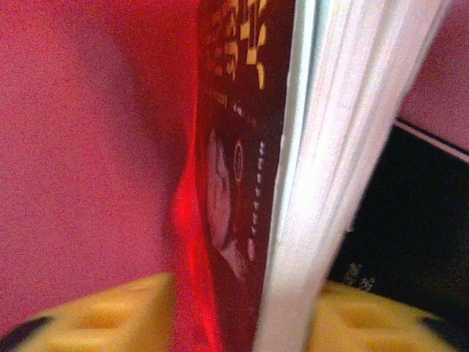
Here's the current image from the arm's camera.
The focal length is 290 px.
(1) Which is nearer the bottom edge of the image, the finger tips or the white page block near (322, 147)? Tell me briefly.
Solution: The finger tips are nearer the bottom of the image than the white page block near (322, 147).
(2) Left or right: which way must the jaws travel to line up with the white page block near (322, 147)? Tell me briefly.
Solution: Right!
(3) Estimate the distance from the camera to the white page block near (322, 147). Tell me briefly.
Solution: Close to 5.5 cm.
